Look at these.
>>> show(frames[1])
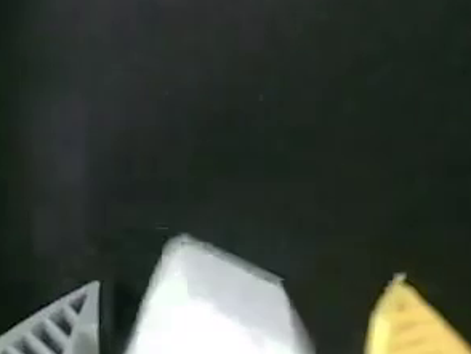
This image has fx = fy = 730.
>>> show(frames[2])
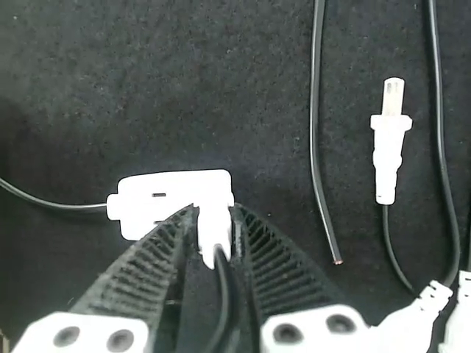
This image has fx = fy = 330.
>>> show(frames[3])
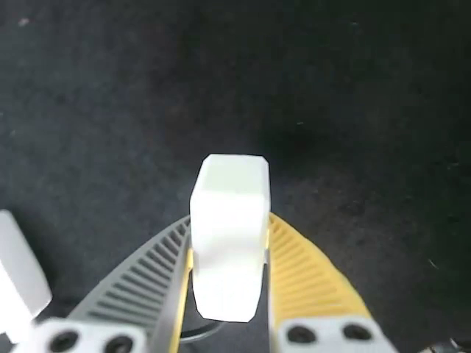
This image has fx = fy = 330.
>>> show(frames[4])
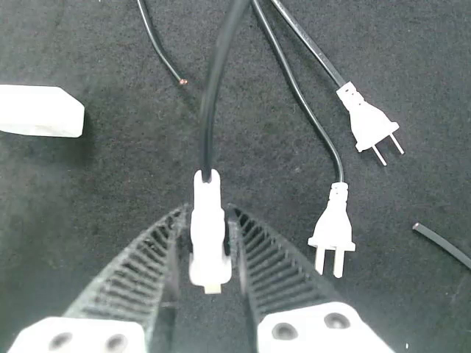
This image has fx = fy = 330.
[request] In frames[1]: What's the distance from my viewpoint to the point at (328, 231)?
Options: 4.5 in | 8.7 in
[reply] 4.5 in
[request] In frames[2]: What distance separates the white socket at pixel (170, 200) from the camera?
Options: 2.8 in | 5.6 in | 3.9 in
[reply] 5.6 in
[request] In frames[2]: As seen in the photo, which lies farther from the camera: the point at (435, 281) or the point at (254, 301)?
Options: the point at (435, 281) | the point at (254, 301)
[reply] the point at (435, 281)
